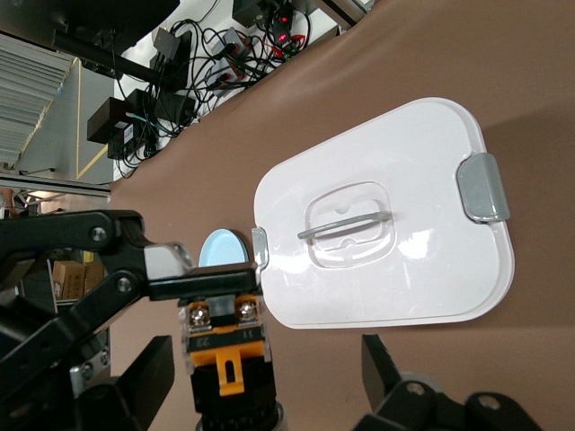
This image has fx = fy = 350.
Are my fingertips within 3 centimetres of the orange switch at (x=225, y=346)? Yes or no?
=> No.
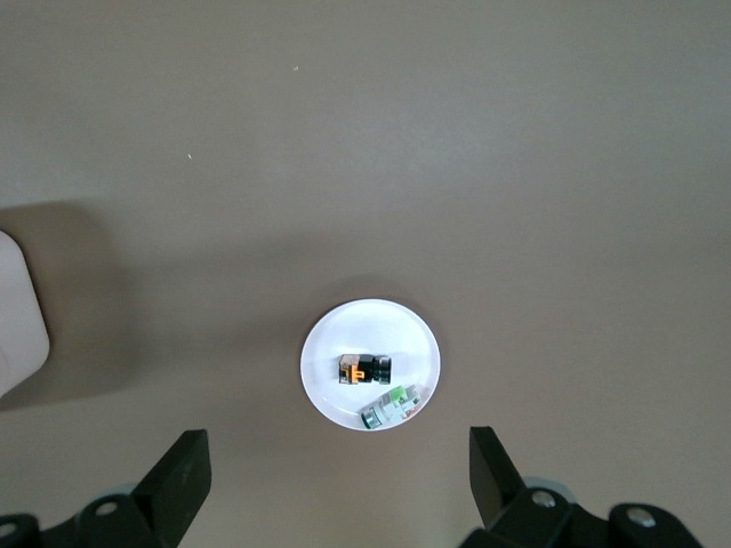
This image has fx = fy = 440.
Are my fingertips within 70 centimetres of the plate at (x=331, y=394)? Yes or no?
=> Yes.
